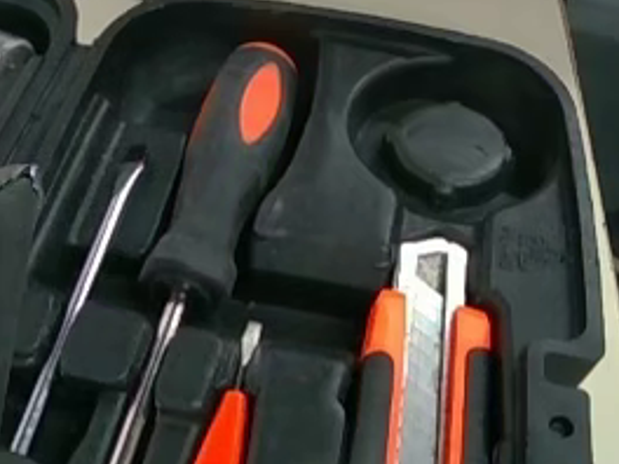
[request] How far away from the viewer does the surface at (x=512, y=137) sit? [cm]
[reply] 26.9
[request] How far away from the viewer does the surface at (x=104, y=38) sit? [cm]
[reply] 26.8
[request] How far away from the viewer does the surface at (x=479, y=277) sit? [cm]
[reply] 23.3
[request] How far away from the viewer does the surface at (x=162, y=186) sit? [cm]
[reply] 24.9
[request] How far away from the viewer does the surface at (x=123, y=52) sit? [cm]
[reply] 27.2
